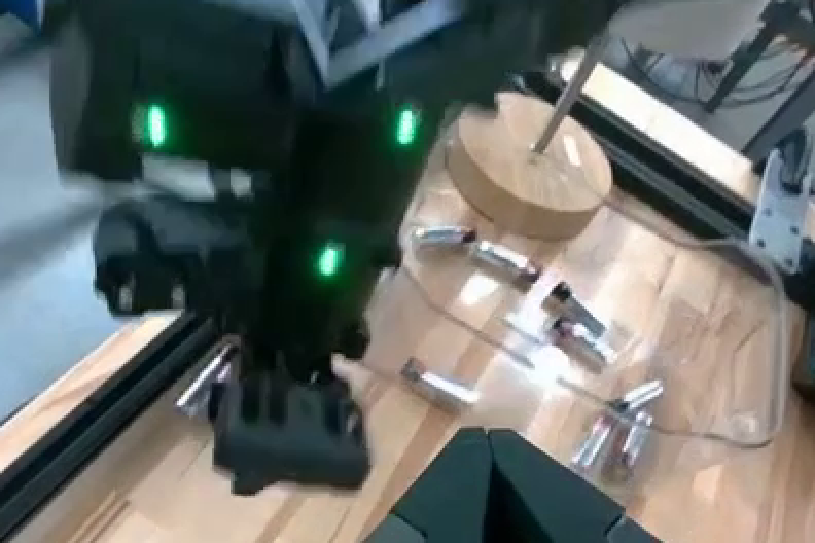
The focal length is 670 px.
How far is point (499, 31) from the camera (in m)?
0.198
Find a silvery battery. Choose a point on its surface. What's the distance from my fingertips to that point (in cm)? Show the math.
Where the fingertips would meet: pixel (494, 463), depth ≈ 11.0 cm
Silvery battery: pixel (439, 389), depth ≈ 42.3 cm
Forward = object depth − fingertip depth = 42.3 − 11.0 = 31.3 cm
Right of the fingertips ≈ -0.6 cm
Down from the fingertips ≈ 0.8 cm
Distance = √(forward² + right² + down²) = √(31.3² + (-0.6)² + 0.8²) = 31.3 cm
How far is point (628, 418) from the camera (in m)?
0.464
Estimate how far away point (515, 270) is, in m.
0.503
